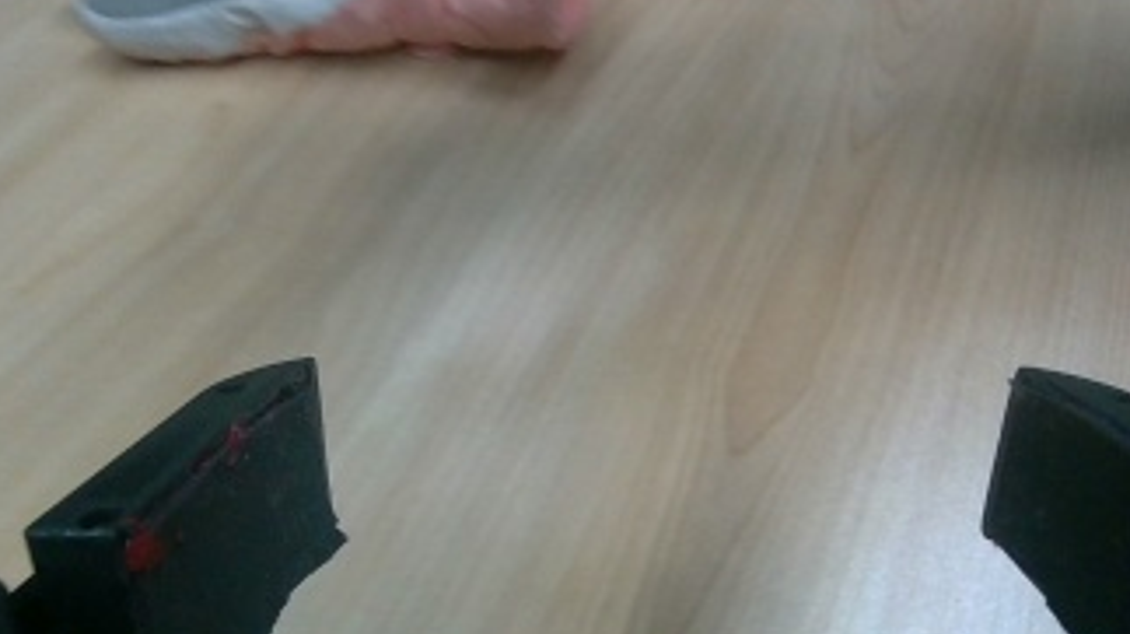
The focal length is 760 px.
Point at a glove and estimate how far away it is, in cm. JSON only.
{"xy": [176, 8], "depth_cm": 27.8}
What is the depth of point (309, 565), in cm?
9.1
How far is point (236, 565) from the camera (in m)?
0.075
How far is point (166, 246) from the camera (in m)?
0.249
